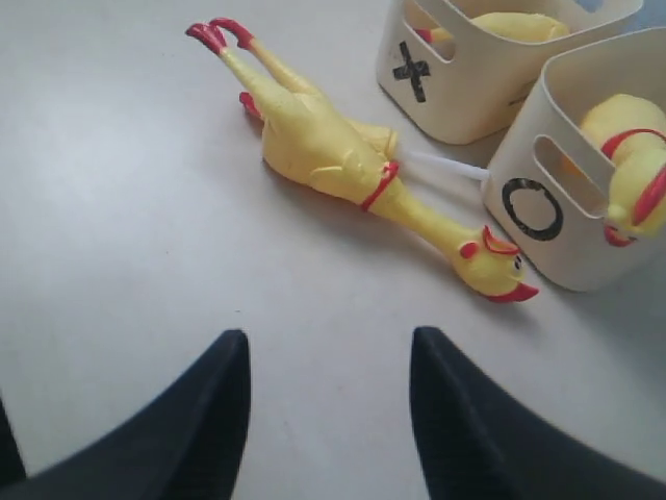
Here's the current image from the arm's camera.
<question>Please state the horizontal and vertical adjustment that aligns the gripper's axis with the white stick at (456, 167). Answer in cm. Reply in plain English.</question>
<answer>The alignment correction needed for the white stick at (456, 167) in the gripper's frame is 12.8 centimetres to the right and 4.8 centimetres down.</answer>
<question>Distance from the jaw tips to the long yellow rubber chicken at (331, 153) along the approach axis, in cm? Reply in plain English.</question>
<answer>For the fingertips to be even with the long yellow rubber chicken at (331, 153), the arm must advance 32.8 centimetres.</answer>
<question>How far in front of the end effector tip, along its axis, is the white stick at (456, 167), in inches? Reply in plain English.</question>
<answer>Depth-wise, along the approach, the white stick at (456, 167) lies in front of the fingers by 15.4 inches.</answer>
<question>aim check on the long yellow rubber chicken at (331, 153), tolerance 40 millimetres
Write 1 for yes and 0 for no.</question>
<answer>1</answer>
